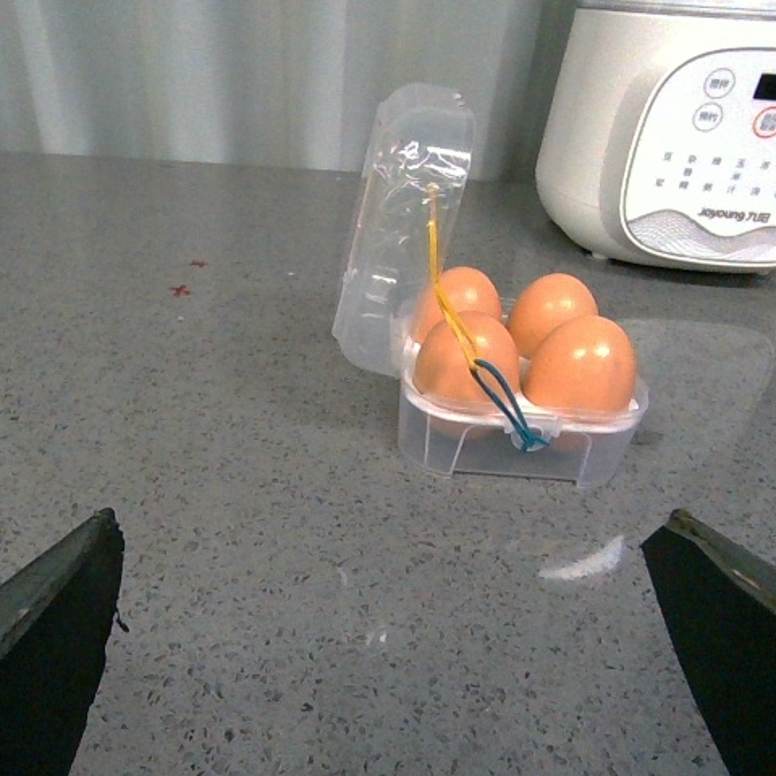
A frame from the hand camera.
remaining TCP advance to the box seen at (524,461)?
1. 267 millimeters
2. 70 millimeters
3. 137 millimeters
3.
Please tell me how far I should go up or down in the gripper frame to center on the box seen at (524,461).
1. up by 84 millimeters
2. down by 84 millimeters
2.
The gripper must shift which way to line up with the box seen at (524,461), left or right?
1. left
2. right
2.
